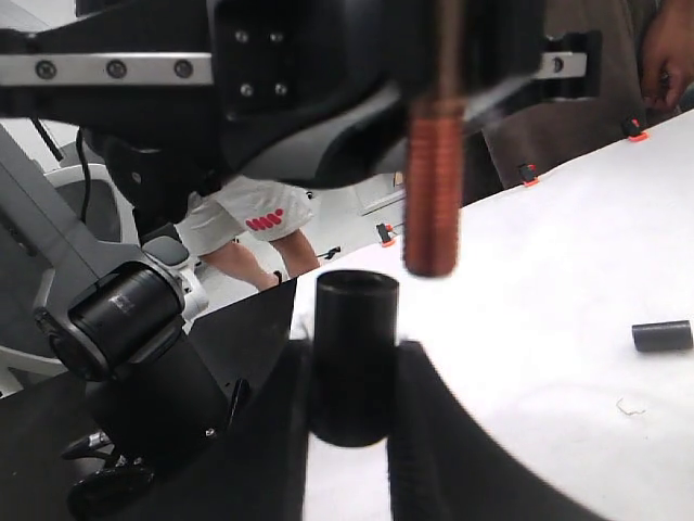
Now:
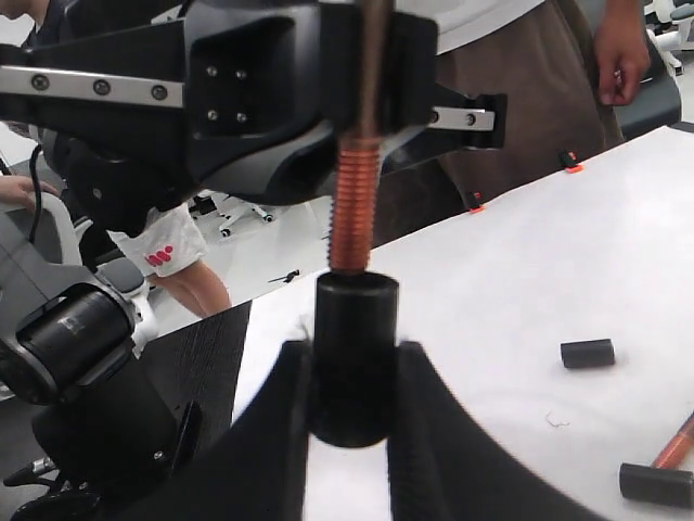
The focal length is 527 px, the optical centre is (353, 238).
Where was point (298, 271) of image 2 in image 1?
[339, 248]
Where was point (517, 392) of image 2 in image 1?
[583, 377]
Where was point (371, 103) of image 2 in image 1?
moved
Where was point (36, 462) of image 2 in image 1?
[92, 437]
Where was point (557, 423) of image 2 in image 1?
[631, 411]
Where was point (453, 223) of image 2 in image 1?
[506, 196]
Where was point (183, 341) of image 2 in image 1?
[231, 318]
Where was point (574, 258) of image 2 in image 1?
[642, 233]
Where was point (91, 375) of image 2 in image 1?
[142, 352]
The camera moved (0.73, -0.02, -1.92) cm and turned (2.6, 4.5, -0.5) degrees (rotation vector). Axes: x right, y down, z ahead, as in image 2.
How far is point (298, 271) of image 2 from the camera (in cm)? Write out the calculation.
Same point in image 1: (339, 248)
Lens distortion: small
Corrected for the turn = (339, 248) rotated by (-2.6, -4.5, 0.5) degrees = (297, 272)
Parallax in x = 297 - 298 = -1 px, too small to triangulate
Depth by eye ≈ 267.6 cm
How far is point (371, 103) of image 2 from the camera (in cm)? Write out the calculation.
Same point in image 1: it moved, so can't triangulate
Depth by eye ≈ 9.7 cm
